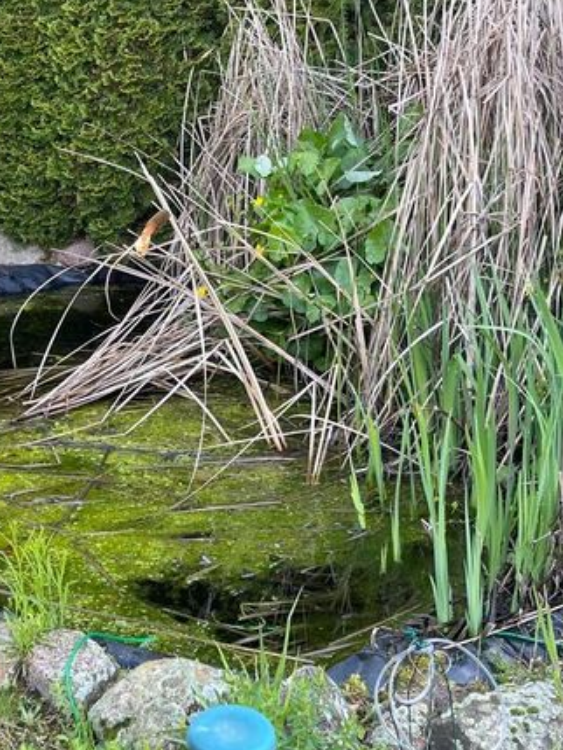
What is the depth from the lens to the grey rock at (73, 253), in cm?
463.7
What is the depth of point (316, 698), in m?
1.781
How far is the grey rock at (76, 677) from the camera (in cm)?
195.1
